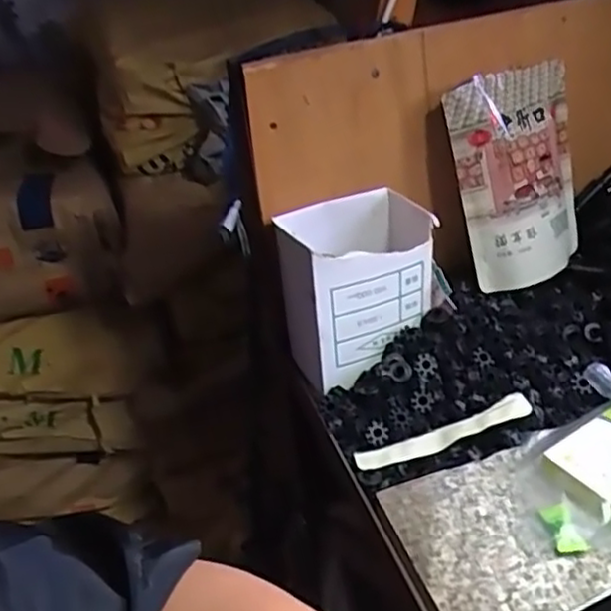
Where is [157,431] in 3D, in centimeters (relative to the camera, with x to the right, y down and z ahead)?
(-25.7, 21.9, 118.4)

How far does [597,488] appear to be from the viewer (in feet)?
1.52

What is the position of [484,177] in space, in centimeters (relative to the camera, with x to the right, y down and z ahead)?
(16.3, -11.6, 61.6)

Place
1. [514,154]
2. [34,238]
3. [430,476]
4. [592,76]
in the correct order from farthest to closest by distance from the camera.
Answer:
[34,238] → [592,76] → [514,154] → [430,476]

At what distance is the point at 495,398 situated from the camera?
0.56m

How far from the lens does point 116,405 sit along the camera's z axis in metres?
1.15

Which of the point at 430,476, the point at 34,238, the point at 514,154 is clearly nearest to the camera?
the point at 430,476

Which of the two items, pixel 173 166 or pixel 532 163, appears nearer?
pixel 532 163

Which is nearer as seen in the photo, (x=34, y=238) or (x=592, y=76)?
(x=592, y=76)

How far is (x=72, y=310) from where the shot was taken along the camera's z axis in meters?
1.05

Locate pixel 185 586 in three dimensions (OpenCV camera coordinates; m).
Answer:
(-0.050, 0.117, 0.286)

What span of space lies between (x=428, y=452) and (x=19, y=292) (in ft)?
2.32

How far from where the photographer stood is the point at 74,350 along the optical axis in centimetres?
108.8

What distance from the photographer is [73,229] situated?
38.56 inches

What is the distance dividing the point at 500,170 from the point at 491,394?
0.20 metres

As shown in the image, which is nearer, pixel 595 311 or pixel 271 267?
pixel 595 311

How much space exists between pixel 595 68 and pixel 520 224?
19.6 cm

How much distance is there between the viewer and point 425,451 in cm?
53.9

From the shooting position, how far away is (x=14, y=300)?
1014 mm

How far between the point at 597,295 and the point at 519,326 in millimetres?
95

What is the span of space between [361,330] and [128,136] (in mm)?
623

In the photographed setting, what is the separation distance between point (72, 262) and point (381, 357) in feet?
1.88

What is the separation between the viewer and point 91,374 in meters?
1.11
